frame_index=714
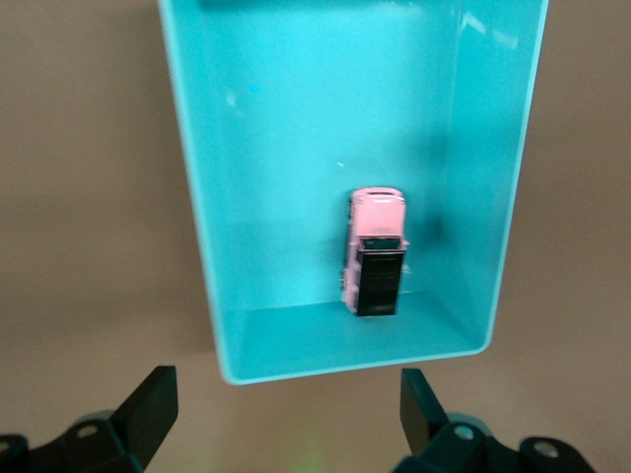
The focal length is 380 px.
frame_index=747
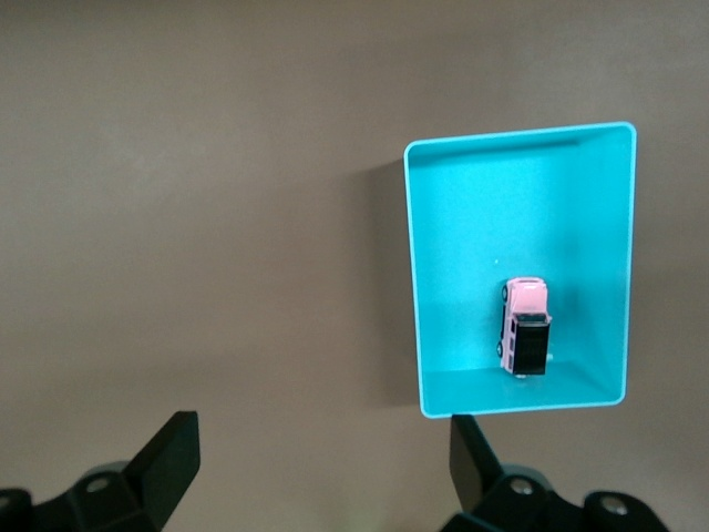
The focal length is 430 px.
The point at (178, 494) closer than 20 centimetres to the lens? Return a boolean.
True
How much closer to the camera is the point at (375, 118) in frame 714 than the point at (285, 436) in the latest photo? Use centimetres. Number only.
28.1
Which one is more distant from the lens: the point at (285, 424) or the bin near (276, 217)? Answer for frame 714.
point at (285, 424)
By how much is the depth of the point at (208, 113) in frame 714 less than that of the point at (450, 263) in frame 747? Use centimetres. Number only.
26.0
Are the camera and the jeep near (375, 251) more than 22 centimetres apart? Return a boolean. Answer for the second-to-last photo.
True
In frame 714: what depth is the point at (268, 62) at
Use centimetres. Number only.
32.5
